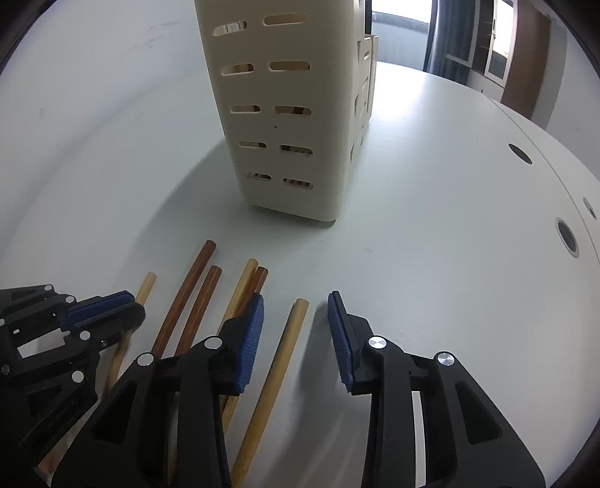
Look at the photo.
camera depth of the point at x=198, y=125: 11in.
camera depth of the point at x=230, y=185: 8in.
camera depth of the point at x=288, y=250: 6in.
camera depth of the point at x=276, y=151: 5in.
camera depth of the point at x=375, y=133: 10in.
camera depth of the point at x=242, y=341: 3in.
